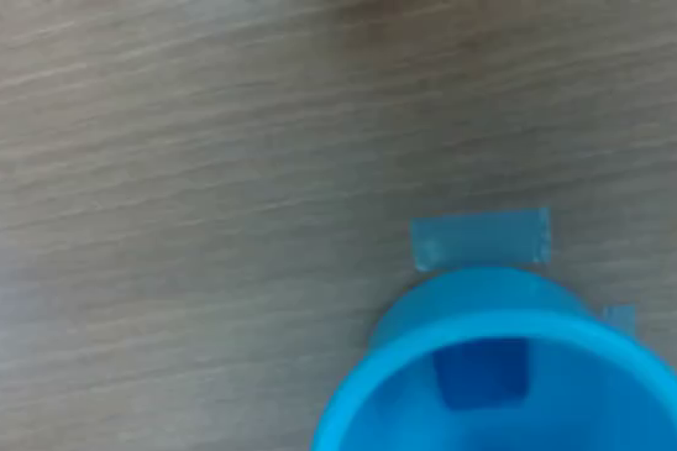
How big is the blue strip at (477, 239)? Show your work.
Actual span: about 4.4 cm
Edge pixels: (413, 244), (550, 234)
Span in pixels = sqrt((550 - 413)^2 + (244 - 234)^2) = 137 px
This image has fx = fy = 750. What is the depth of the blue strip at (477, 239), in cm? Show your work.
Distance from the camera = focal length * actual span / span in pixels = 750 * 4.4 / 137 = 24.1 cm
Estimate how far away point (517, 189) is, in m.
0.24
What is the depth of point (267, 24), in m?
0.23
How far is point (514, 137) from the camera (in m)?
0.23
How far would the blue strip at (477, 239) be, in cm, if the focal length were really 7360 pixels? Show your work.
Distance from the camera = focal length * actual span / span in pixels = 7360 * 4.4 / 137 = 236.4 cm
